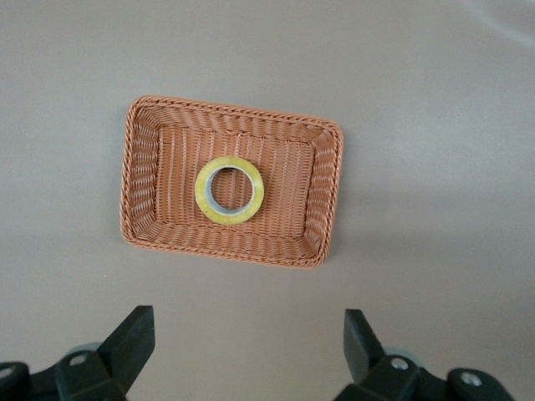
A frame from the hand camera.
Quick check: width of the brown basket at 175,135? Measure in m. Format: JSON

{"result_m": 0.245}

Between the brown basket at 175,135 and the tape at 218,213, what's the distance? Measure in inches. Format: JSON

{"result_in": 6.3}

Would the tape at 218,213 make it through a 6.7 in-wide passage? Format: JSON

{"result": true}

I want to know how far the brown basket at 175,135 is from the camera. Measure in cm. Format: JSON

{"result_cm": 56.5}

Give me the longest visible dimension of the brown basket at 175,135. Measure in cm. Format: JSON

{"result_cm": 34.5}

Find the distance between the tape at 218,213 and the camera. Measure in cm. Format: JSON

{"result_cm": 53.3}

